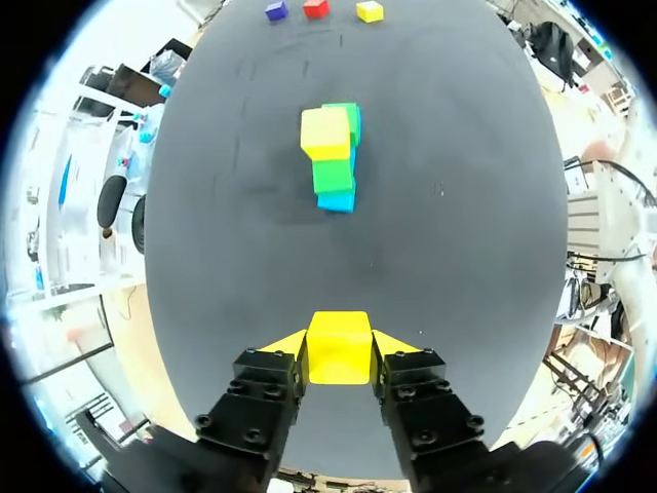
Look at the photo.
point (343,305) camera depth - 22 cm.
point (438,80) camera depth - 19 cm.
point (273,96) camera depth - 22 cm.
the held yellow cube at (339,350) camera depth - 9 cm.
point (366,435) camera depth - 24 cm.
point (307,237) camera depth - 22 cm.
